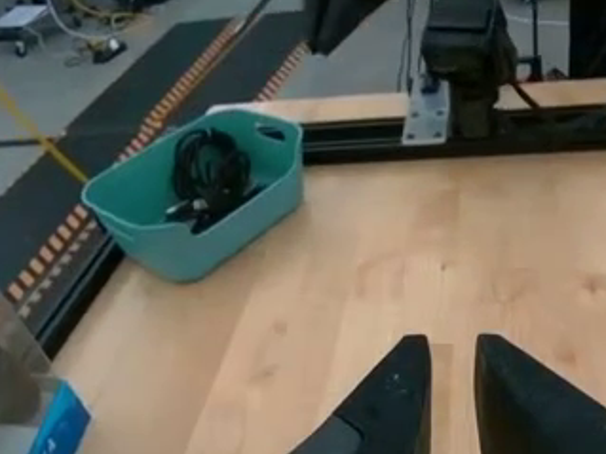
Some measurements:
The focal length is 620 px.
object width the teal bin at column 128, row 192 (centimetres)	21.4
